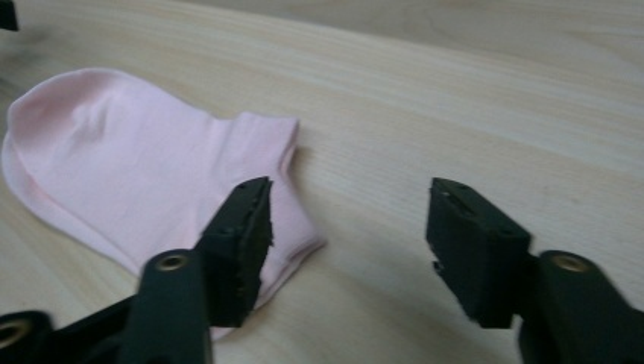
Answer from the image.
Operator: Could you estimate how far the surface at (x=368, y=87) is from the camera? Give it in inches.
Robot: 6.7 in or so.
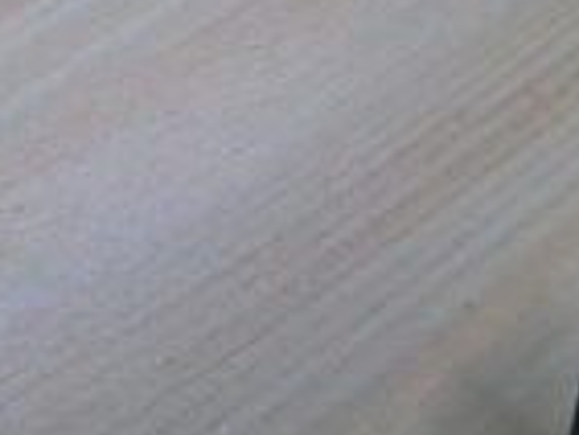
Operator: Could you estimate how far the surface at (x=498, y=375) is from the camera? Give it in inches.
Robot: 4.3 in or so.
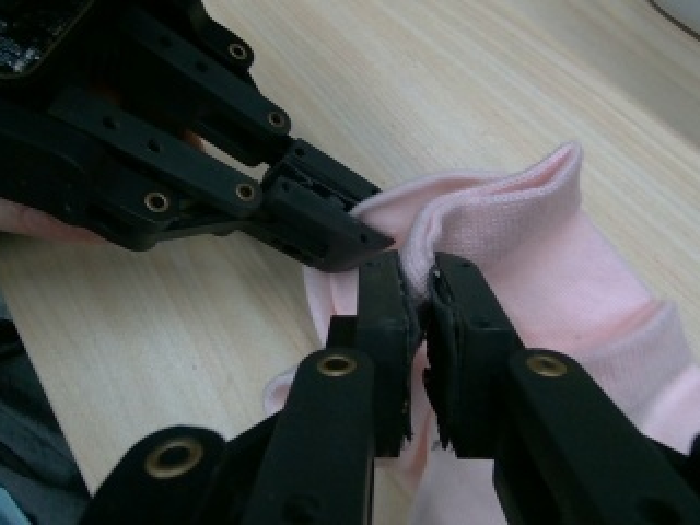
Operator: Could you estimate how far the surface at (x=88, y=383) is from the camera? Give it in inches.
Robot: 6.3 in or so.
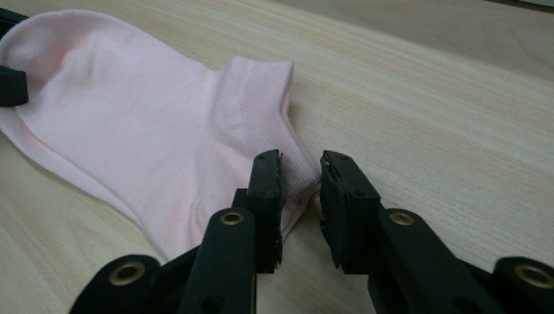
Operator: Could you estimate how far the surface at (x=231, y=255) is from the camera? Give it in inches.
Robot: 2.2 in or so.
